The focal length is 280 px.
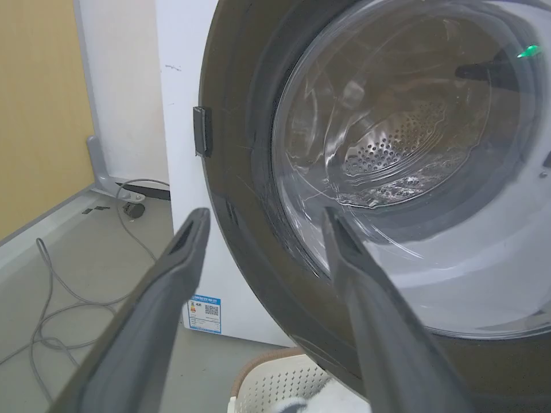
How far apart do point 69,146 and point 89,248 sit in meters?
0.33

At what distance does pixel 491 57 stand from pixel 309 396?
1.849 feet

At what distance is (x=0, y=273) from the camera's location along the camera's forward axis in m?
0.72

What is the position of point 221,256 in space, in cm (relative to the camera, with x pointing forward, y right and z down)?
(47.2, -9.2, 8.4)

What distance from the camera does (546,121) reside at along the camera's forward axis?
32.3cm

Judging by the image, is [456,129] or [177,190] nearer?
[456,129]

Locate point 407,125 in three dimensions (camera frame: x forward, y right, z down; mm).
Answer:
(367, 173, -106)

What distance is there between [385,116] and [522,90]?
0.499 ft

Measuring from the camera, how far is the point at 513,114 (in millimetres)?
327

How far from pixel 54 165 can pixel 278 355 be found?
85.5 cm

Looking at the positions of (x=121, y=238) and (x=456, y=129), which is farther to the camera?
(x=121, y=238)

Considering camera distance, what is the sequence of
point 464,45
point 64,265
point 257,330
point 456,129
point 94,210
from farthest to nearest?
1. point 94,210
2. point 64,265
3. point 257,330
4. point 456,129
5. point 464,45

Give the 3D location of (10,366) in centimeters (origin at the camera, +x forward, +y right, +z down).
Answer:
(52.3, -52.9, 32.0)

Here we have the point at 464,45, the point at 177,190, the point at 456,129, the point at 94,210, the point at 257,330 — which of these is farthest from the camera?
the point at 94,210

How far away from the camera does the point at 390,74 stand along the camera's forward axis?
12.93 inches

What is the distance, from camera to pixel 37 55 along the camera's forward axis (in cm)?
69.6

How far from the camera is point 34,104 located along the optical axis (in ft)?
2.37

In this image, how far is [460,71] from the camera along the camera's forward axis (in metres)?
0.32

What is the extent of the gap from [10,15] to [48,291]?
2.246 feet

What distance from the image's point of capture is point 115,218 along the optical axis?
972mm

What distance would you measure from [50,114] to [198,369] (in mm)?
801

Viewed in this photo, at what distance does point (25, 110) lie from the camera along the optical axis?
700 mm

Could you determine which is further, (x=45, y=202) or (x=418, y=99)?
(x=45, y=202)
